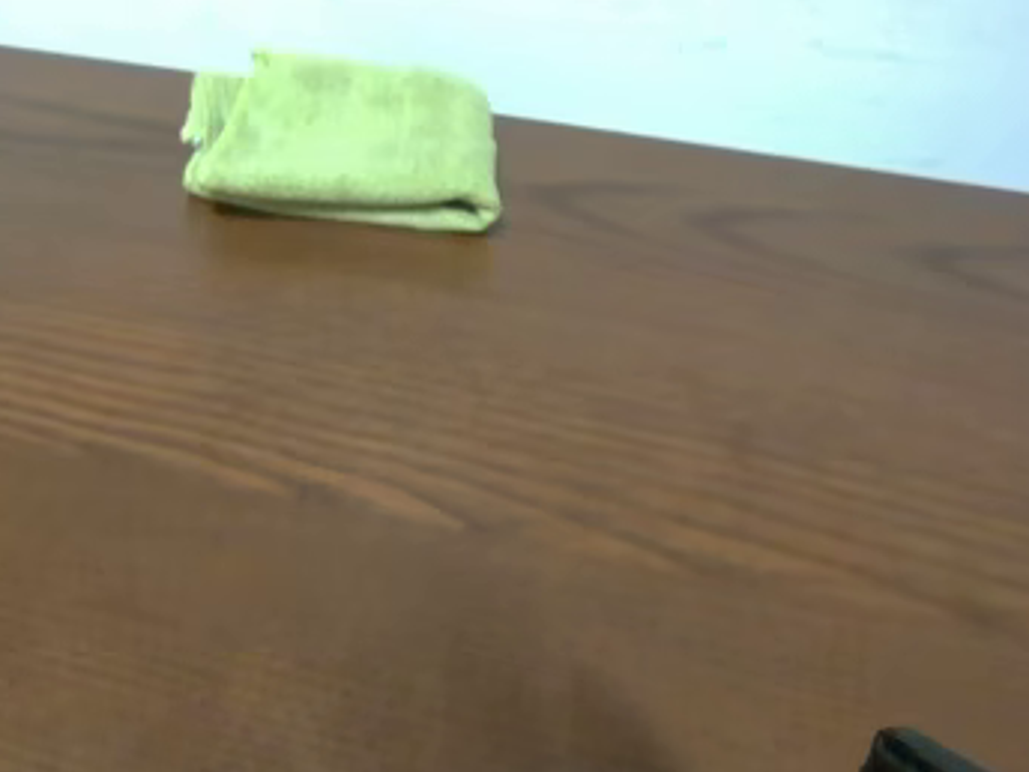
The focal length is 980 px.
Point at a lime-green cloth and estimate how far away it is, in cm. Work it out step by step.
Location: (336, 139)
Opposite edges: (187, 123), (493, 156)
Size in pixels = √((493 − 187)² + (156 − 123)²) = 308 px
Actual size ≈ 15.7 cm
Distance from the camera = focal length × actual size ÷ size in pixels = 980 × 15.7 ÷ 308 = 50.0 cm
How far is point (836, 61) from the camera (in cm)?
57.5
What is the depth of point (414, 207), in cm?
47.0
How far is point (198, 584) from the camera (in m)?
0.300
